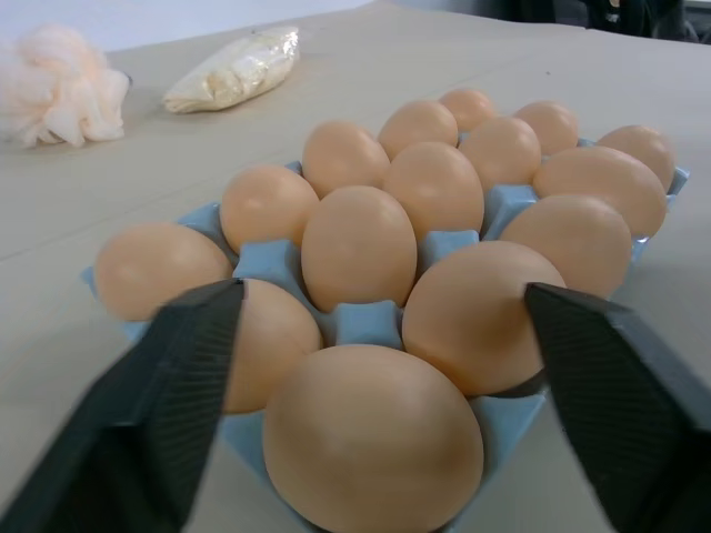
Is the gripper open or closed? The gripper is open.
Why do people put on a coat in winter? They wear a coat to keep warm in cold weather.
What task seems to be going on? Handling eggs in a carton
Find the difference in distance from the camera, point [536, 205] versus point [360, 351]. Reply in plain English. Relative to the camera, point [536, 205] is deeper than point [360, 351] by 5.3 cm.
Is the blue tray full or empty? The blue tray looks full.
